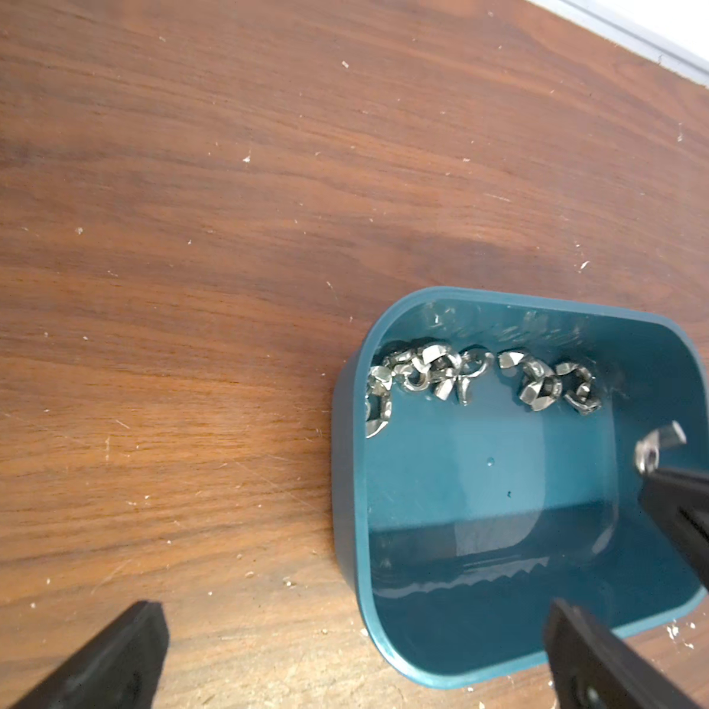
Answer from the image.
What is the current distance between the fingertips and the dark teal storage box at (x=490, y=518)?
19.0cm.
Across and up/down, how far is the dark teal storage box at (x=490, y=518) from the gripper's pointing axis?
9.0cm right, then 10.1cm down.
